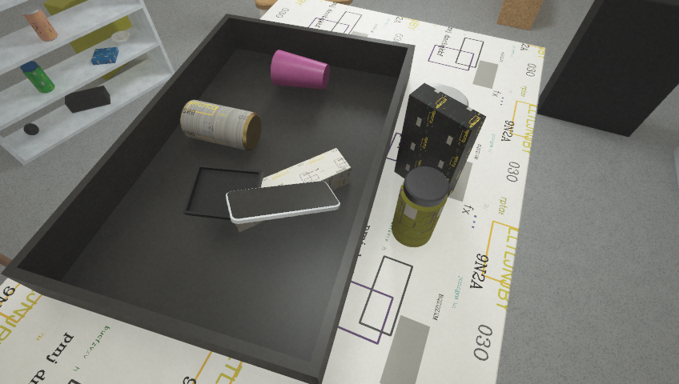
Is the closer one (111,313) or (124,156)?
(111,313)

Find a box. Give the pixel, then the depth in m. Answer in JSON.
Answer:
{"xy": [437, 134], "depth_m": 0.492}

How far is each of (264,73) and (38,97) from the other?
1468 mm

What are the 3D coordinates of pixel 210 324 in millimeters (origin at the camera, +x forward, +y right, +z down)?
(474, -168, 172)

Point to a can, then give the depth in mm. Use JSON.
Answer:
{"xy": [221, 125], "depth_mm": 599}

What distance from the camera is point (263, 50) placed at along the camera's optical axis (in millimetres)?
799

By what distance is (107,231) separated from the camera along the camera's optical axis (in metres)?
0.552

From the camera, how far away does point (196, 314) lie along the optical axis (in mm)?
481

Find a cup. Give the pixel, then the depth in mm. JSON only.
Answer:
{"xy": [298, 71], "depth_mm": 688}

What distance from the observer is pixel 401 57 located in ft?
2.353

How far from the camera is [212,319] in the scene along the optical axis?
47.7cm

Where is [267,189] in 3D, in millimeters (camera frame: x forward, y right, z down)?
(520, -102, -4)

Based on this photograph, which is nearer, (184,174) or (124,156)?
(124,156)

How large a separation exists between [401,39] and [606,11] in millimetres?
1108

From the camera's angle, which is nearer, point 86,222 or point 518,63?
point 86,222

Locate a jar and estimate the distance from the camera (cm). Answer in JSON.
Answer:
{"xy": [419, 206], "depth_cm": 45.2}

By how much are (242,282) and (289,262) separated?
69 mm

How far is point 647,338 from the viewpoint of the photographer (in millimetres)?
1239

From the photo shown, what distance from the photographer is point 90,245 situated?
53.9 cm

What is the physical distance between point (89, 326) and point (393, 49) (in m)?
0.666

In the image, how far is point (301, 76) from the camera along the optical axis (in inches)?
27.20
